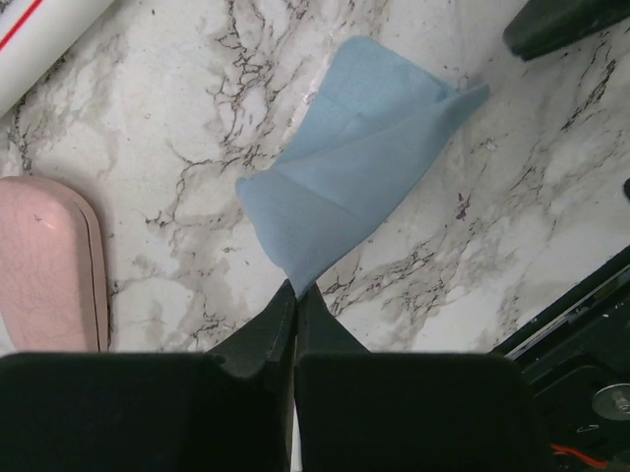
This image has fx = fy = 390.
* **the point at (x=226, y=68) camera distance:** 19 cm
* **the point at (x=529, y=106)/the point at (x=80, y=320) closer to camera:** the point at (x=529, y=106)
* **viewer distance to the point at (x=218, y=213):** 23 cm
